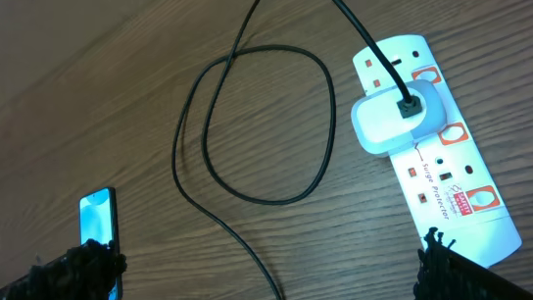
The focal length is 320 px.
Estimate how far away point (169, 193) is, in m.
0.43
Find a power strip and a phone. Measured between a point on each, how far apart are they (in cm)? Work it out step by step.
Power strip: at (456, 203), depth ~ 24.6 cm
Phone: at (97, 204), depth ~ 47.6 cm
Gap across the image ~ 40.7 cm
Depth gap = 47.6 - 24.6 = 23.0 cm
Total distance = sqrt(gap across the image**2 + depth gap**2) = sqrt(40.7**2 + 23.0**2) = 46.7 cm
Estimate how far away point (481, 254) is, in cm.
23.3
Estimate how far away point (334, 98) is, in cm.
33.8
